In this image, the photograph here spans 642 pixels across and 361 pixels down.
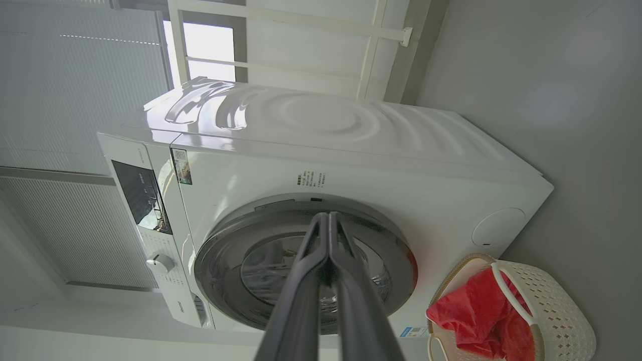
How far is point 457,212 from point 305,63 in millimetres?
1107

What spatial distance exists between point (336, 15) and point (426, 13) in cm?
40.3

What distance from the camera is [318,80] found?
4.234 ft

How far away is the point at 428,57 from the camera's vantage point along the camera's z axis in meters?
1.040

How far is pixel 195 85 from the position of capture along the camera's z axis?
0.674 metres

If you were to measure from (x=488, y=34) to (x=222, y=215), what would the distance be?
88.5cm

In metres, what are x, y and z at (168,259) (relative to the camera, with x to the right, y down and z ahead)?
(-0.331, 0.132, 0.534)

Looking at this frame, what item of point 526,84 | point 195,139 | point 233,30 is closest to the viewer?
point 195,139

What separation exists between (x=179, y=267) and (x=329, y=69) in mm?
1141

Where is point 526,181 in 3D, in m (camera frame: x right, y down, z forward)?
(0.376, -0.033, 0.436)

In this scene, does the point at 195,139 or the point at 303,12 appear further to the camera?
the point at 303,12

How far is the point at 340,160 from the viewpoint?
1.345ft

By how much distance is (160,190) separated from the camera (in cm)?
43.2

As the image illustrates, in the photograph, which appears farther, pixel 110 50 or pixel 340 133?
pixel 110 50

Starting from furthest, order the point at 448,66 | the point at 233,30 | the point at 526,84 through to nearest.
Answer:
the point at 233,30 → the point at 448,66 → the point at 526,84

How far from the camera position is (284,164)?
404mm

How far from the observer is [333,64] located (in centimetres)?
124.4

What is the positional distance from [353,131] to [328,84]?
0.906m

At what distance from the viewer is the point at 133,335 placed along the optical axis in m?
1.969

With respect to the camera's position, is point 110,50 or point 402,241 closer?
point 402,241

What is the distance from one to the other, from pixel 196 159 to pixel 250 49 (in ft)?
3.548

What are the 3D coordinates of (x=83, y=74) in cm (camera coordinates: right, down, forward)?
(-129.2, -68.3, 128.7)

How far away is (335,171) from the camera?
41.2cm
